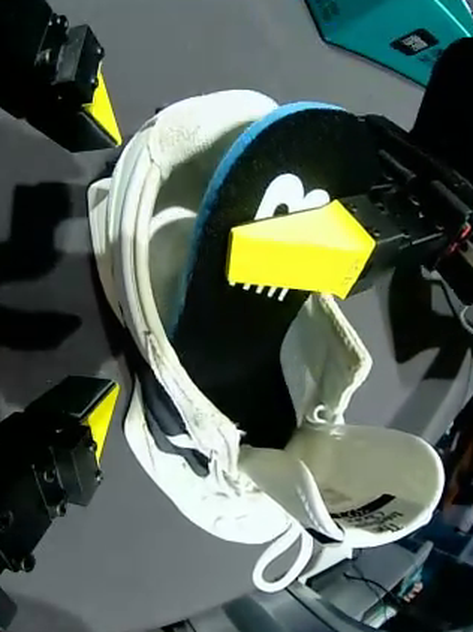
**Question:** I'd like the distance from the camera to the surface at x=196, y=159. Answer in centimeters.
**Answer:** 9.4 centimetres.

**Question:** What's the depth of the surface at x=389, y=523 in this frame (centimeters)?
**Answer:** 7.1 centimetres.

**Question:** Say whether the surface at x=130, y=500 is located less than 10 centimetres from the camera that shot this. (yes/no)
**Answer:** No.

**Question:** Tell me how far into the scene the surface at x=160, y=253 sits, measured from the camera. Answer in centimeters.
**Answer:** 11.3 centimetres.

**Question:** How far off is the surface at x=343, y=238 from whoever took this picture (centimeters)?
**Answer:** 8.2 centimetres.

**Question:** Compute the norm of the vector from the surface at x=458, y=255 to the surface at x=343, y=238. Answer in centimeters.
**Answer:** 6.6 centimetres.

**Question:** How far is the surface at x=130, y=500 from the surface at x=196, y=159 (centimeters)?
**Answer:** 22.9 centimetres.

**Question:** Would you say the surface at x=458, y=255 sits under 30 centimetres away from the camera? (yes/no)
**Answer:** Yes.

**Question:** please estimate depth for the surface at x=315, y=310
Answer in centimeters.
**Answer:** 13.3 centimetres.

